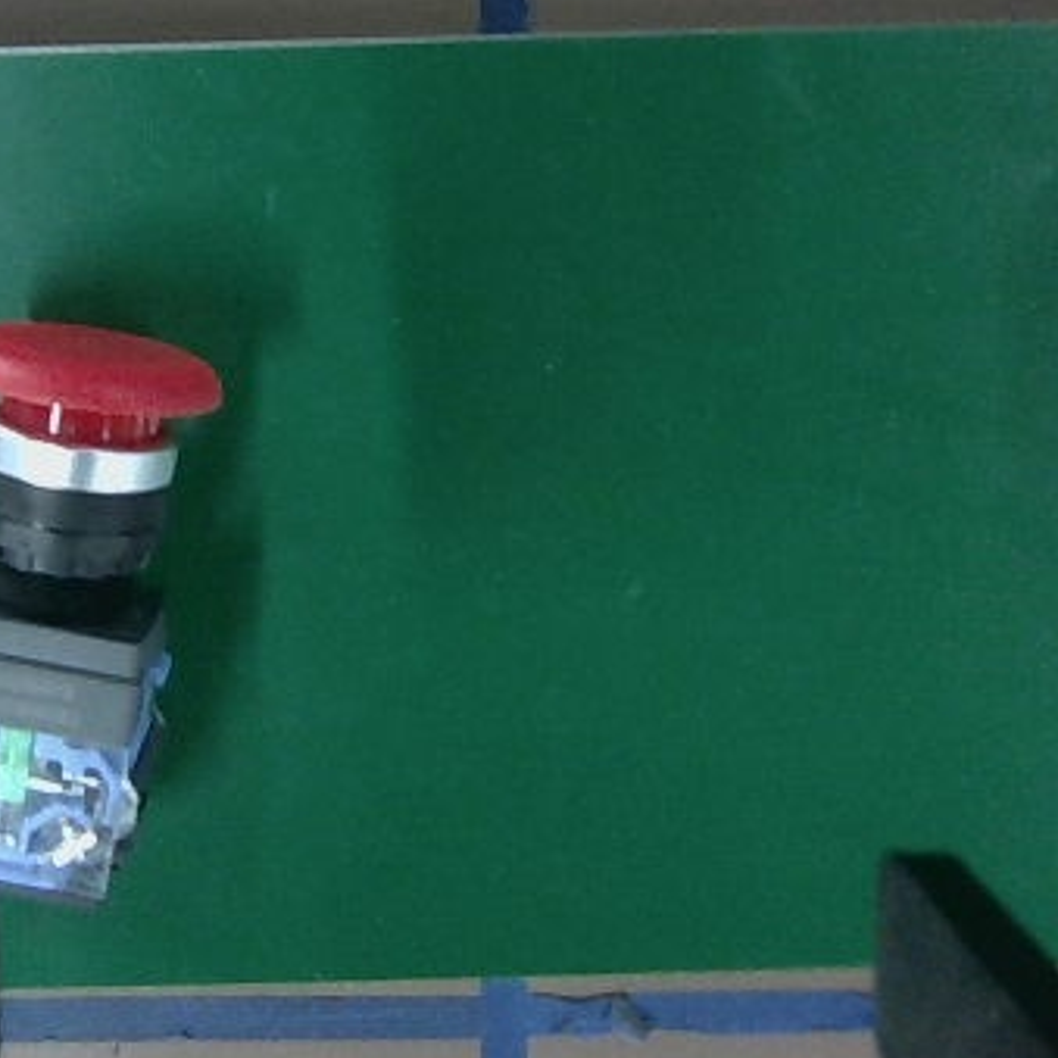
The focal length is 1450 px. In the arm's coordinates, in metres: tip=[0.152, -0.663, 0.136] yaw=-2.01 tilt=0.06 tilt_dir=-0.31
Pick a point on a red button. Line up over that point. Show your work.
Red button: pixel (79, 385)
Going straight down, the gripper lands at: (397, 704)
Offset right in the image ≈ -0.045 m
Offset up in the image ≈ 0.054 m
Image right, in the arm's axes = (cos(yaw), sin(yaw)) = (cos(-2.01), sin(-2.01)) = (-0.425, -0.905)
Image up, in the arm's axes = (-sin(yaw), cos(yaw)) = (0.905, -0.425)
Move = offset right × image right + offset up × image up = -0.045 × (-0.425, -0.905) + 0.054 × (0.905, -0.425) = (0.068, 0.018) m
Target = tip + move = (0.152, -0.663) + (0.068, 0.018) = (0.220, -0.645) m
Distance to move = √(0.068² + 0.018²) = 0.070 m
Lined up before moving (within 0.02 m)? 0.070 ≥ 0.02, so no
